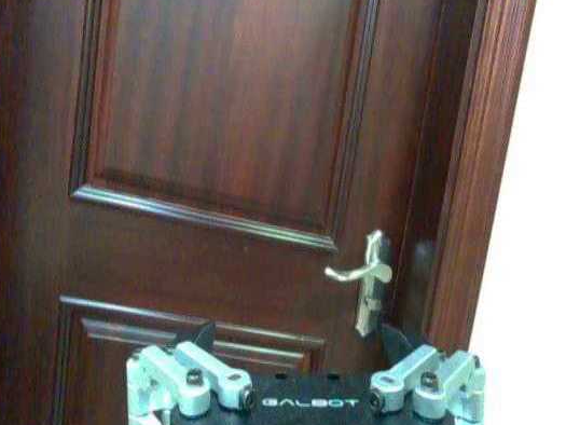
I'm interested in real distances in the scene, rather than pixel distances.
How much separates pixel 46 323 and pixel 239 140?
1.226 feet

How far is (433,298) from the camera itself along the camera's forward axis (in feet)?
1.695

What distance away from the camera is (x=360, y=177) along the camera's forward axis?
0.584 m

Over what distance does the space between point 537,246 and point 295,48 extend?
429 mm

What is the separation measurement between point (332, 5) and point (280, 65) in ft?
0.354

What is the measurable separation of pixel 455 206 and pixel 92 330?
572mm

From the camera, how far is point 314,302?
1.972 feet

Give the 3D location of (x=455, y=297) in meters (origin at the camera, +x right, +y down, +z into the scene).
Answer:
(0.252, 0.092, 0.511)

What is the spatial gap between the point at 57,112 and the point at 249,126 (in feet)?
0.928

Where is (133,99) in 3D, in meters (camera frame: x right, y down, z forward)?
(-0.225, -0.128, 0.531)

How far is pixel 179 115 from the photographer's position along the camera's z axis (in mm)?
543

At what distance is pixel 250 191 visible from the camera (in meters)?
0.568

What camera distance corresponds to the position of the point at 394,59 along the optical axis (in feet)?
1.878

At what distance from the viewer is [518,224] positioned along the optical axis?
0.521 metres

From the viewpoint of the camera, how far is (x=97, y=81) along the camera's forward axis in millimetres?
522

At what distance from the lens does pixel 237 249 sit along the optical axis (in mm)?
572

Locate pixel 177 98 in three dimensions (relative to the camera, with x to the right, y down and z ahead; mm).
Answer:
(-161, -131, 540)

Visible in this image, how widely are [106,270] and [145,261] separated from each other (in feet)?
0.198
